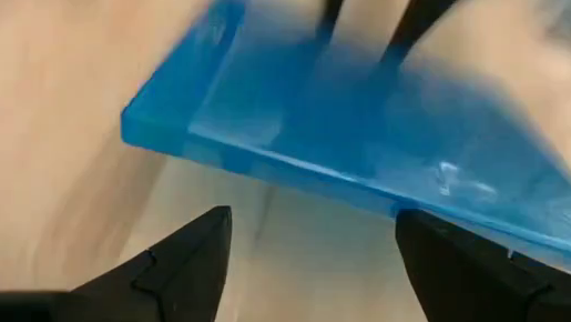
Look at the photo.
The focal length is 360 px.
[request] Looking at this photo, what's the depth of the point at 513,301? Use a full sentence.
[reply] From where the picture was taken, the point at 513,301 is about 6.2 centimetres away.
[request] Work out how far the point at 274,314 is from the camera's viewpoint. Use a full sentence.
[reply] The depth at the point at 274,314 is 14.0 centimetres.
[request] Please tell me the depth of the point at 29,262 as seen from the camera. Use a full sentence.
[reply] The depth at the point at 29,262 is 12.3 centimetres.
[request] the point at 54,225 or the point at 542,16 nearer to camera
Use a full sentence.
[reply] Comparing the point at 54,225 and the point at 542,16, the smaller distance from the camera belongs to the point at 54,225.
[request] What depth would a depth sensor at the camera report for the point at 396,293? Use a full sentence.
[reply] From the lens, the point at 396,293 is about 15.9 centimetres away.
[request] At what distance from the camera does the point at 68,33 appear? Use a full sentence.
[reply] The camera is separated from the point at 68,33 by 17.2 centimetres.
